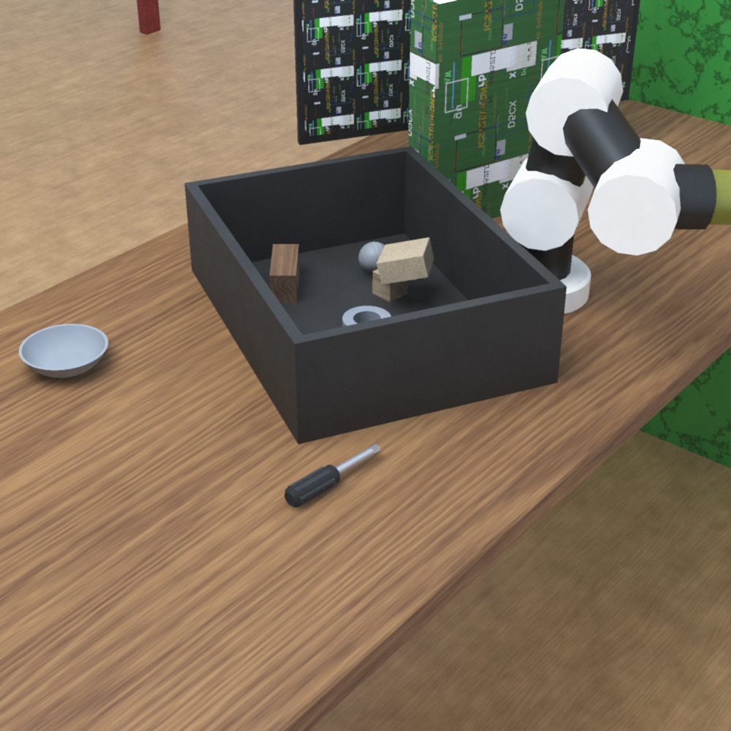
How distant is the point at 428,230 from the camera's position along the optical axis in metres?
1.60

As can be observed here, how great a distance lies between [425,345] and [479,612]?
80.7 cm

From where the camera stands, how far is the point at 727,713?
1.80m

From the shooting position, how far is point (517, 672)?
73.56 inches

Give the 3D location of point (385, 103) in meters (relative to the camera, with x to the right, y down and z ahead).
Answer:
(0.028, -0.363, 1.754)

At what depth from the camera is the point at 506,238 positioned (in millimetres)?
1409

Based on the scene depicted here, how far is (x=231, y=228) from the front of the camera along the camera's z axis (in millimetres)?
1575

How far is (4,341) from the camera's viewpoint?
145.5 centimetres

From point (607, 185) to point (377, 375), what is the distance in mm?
302

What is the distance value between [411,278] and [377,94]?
0.38 meters

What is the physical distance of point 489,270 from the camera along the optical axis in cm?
145.6

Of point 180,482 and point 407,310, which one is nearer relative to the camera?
point 180,482

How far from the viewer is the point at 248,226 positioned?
1.58m

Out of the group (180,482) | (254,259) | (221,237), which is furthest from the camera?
(254,259)

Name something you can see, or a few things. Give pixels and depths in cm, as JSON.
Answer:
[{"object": "screwdriver", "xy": [323, 479], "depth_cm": 120.9}, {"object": "bowl", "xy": [63, 349], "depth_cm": 143.0}]

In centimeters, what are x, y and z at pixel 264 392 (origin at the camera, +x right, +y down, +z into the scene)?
(-10.9, 3.0, 136.6)

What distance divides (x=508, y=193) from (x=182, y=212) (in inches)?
72.76

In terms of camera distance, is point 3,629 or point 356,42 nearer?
point 3,629
